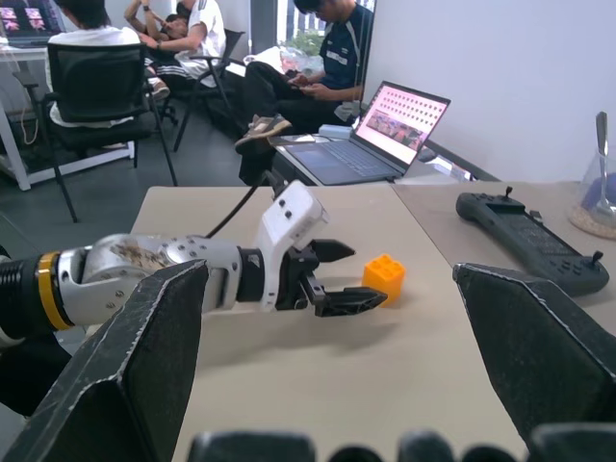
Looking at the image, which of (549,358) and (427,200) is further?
(427,200)

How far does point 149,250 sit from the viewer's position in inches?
11.09

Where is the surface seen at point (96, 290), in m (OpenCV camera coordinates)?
(-0.147, 0.042, 0.265)

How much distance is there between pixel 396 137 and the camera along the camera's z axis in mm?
1138

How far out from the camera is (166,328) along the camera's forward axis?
0.07 meters

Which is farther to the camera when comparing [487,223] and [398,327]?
[487,223]

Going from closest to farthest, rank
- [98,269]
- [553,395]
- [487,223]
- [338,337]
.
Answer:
[553,395] → [98,269] → [338,337] → [487,223]

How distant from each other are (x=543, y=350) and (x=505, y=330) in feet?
0.04

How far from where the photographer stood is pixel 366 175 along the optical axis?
1045 millimetres

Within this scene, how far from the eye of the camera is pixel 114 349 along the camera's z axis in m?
0.06

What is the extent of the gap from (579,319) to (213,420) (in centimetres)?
26.5

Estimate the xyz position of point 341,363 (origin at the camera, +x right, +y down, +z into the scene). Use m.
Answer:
(0.030, 0.113, 0.323)

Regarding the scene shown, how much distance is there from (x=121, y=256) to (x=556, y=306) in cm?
27.0

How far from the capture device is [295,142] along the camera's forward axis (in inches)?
49.08

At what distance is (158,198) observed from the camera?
0.55 m

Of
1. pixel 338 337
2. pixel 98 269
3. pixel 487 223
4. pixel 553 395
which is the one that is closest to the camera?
pixel 553 395

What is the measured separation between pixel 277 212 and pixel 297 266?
5.0 centimetres

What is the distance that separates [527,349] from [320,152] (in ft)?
3.72

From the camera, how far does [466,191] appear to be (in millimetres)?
659

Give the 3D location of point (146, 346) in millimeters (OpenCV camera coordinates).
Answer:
(-28, 20, 65)

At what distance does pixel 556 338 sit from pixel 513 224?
1.644 ft

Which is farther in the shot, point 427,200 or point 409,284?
point 427,200

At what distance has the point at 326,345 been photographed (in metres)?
0.34
